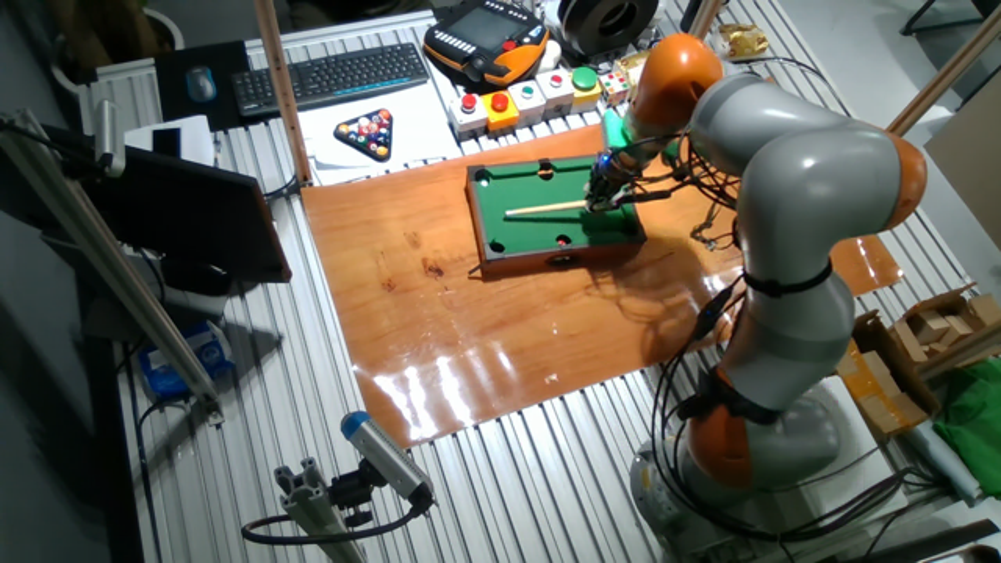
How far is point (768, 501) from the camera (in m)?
0.991
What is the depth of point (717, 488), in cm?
98.6
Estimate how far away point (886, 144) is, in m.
0.797
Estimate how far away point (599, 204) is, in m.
1.407
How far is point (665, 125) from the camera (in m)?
1.178
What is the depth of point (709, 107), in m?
0.983
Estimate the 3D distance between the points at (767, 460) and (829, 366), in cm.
15.2
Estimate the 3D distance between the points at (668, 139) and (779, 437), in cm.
53.3
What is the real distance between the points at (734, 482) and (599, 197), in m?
0.640
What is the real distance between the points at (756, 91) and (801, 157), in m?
0.197
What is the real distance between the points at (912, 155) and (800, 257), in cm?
16.8
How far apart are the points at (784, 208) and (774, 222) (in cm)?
1.9
